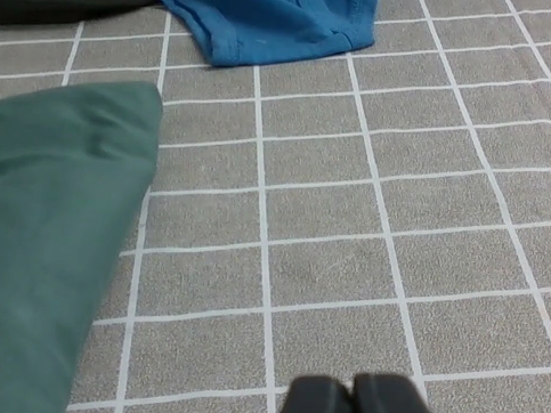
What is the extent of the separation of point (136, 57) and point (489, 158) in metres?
0.200

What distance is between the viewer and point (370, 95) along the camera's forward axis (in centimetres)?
49.3

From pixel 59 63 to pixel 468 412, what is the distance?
0.308 m

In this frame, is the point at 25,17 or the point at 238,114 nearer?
the point at 238,114

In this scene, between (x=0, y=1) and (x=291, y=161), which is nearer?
(x=291, y=161)

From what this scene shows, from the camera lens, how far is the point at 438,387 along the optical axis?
0.334 m

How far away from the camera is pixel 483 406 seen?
0.326 m

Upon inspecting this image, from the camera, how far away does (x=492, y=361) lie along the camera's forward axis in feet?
1.123

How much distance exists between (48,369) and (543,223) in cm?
19.7

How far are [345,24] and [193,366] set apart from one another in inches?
9.95

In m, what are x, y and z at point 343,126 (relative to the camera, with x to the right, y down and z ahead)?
(0.031, -0.037, 0.470)

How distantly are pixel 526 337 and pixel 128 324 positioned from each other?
5.43 inches

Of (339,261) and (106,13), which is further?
(106,13)

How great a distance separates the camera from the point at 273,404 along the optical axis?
0.331 meters

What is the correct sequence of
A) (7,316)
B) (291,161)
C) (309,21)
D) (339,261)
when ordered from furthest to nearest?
(309,21), (291,161), (339,261), (7,316)

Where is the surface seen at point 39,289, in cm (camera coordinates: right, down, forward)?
(-7.6, 2.7, 34.0)

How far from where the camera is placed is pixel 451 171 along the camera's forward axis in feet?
1.426

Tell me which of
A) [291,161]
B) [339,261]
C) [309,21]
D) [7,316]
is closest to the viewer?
[7,316]

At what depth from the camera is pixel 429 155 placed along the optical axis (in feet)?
1.463

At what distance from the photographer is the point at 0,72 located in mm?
532

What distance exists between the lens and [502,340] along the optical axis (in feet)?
1.146

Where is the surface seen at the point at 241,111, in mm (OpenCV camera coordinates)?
(-16, -45, 486)

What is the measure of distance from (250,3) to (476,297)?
0.252 metres
